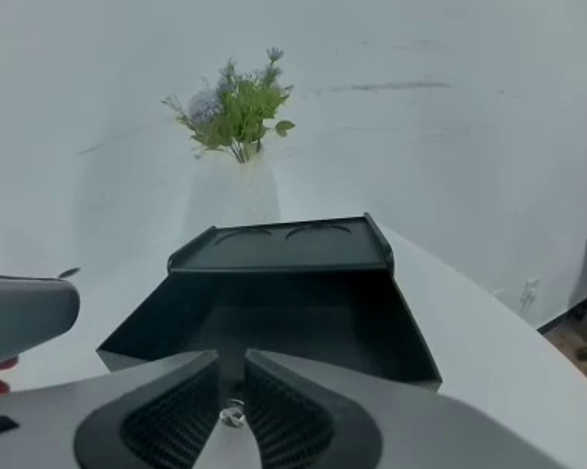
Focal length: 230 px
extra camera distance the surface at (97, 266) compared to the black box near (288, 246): 167 millimeters
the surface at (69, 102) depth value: 354 millimeters
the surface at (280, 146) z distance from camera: 479 millimeters
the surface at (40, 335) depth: 53 millimeters
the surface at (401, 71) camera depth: 469 millimeters
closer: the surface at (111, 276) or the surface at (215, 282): The surface at (215, 282)
